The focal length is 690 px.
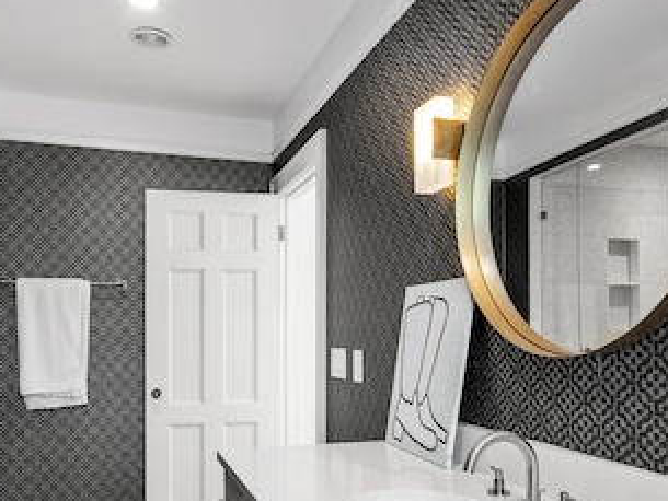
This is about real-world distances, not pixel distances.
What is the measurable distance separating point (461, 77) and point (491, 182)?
39 centimetres

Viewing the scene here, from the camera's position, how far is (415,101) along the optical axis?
2.22 m

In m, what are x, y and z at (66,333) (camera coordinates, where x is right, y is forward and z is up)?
(-1.41, 3.59, -0.45)

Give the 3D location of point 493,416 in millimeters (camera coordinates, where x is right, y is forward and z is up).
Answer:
(393, 1668, -414)

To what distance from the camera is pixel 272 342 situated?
382 centimetres

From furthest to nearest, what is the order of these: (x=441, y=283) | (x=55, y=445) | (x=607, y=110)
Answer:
(x=55, y=445), (x=441, y=283), (x=607, y=110)

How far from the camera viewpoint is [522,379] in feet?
5.17

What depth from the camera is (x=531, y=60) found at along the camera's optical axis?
1.58 metres

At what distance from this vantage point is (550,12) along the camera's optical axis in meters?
1.51

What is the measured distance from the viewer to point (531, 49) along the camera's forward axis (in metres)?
1.57

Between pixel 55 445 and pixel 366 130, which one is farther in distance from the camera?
pixel 55 445

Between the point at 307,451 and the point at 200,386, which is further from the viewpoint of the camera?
the point at 200,386

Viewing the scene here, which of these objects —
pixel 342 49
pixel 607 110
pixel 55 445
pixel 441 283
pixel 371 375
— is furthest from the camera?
pixel 55 445

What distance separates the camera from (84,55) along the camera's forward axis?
322cm

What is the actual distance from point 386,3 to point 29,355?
2477mm

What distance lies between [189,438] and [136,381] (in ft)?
1.47

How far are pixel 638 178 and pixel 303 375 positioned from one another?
9.93ft

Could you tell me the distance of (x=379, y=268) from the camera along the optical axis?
2418 mm

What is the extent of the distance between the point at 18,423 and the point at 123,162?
1513mm

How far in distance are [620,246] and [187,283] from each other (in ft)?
9.19

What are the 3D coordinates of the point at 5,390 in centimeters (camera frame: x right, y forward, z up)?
(-173, 354, -74)

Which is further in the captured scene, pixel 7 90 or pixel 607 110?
pixel 7 90

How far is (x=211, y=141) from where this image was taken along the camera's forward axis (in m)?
4.04
